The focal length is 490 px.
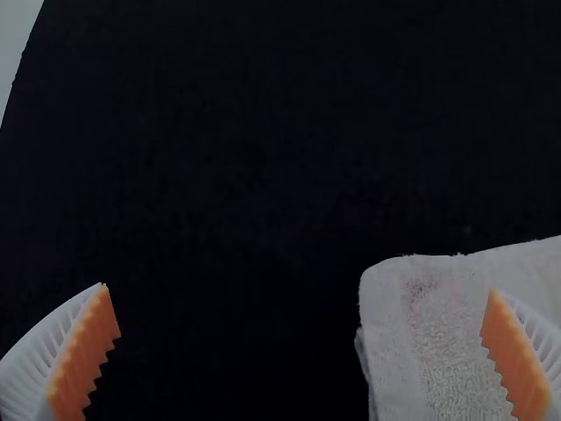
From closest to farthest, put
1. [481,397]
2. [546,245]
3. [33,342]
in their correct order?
[33,342] < [481,397] < [546,245]

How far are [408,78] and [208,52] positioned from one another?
0.13 m

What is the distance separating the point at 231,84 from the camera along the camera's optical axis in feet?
0.94

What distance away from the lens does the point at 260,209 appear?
24.6 cm

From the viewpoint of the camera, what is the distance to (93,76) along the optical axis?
0.984 feet

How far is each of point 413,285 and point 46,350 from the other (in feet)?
0.51

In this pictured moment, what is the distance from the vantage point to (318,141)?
0.26 meters

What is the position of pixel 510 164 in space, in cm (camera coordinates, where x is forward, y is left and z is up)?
(25.2, -11.9, 3.1)

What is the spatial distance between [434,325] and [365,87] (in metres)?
0.16

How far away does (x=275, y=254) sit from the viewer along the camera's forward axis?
23.4 centimetres

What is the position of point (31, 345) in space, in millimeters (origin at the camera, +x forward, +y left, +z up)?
(91, 62, -29)

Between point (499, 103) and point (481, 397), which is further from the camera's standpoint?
point (499, 103)

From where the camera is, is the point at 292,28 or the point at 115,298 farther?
the point at 292,28

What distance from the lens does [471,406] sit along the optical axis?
0.528 ft

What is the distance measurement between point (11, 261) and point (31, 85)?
148 millimetres

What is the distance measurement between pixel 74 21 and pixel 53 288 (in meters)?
0.24

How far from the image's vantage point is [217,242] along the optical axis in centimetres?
23.8

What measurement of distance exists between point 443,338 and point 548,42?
258mm

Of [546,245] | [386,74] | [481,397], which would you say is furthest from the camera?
[386,74]

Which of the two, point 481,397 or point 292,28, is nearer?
point 481,397

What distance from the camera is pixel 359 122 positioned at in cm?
26.9

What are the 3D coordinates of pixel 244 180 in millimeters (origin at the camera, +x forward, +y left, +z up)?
(254, 31, 21)

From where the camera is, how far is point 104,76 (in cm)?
29.9
